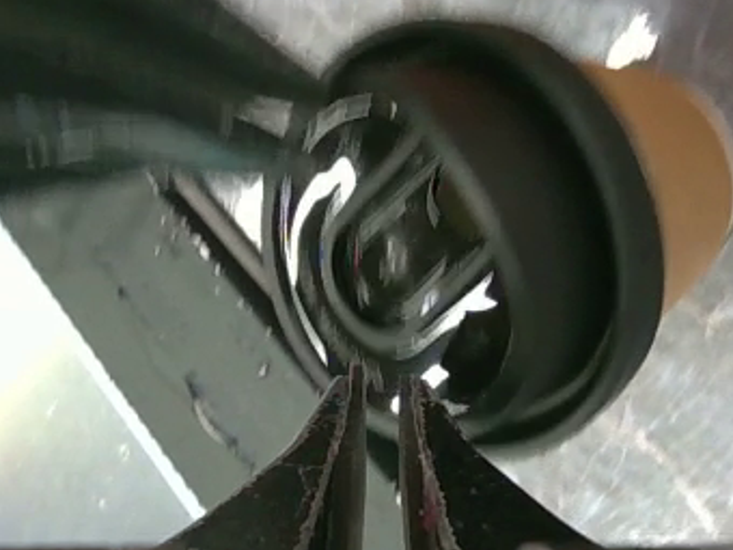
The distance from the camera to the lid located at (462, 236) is 151 mm.
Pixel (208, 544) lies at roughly 79 mm from the camera.
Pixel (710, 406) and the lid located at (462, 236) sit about 122 mm from each other.
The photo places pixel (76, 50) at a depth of 110 mm.
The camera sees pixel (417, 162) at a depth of 151 mm.
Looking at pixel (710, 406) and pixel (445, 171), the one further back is pixel (710, 406).
